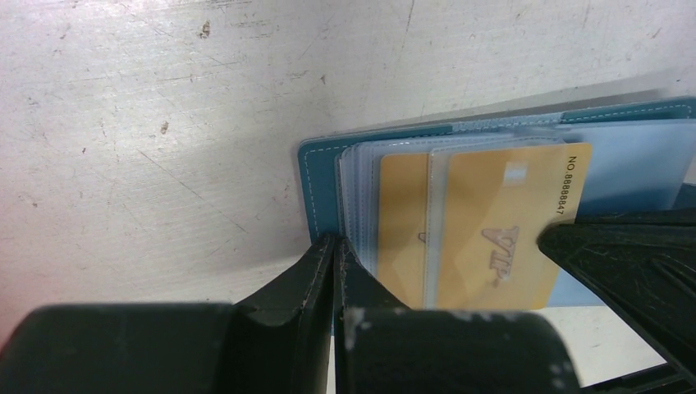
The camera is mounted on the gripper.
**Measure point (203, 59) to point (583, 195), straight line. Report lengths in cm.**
15.3 centimetres

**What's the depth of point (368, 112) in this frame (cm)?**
12.9 centimetres

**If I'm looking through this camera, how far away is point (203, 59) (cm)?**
10.8 centimetres

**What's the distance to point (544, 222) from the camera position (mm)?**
147 millimetres

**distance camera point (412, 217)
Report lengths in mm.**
143 millimetres

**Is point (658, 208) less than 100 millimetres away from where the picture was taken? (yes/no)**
no

